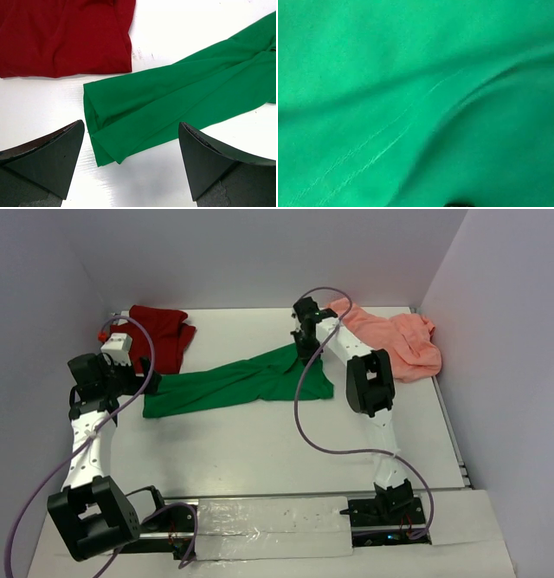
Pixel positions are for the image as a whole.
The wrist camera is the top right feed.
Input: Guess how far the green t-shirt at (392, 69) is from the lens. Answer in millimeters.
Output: 132 mm.
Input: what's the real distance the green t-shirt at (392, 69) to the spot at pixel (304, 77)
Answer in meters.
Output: 0.028 m.
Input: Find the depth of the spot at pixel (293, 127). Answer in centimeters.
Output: 14.5 cm.
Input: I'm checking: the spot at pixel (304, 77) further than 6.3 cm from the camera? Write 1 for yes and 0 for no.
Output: 1
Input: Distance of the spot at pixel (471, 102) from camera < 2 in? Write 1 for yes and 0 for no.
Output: 0
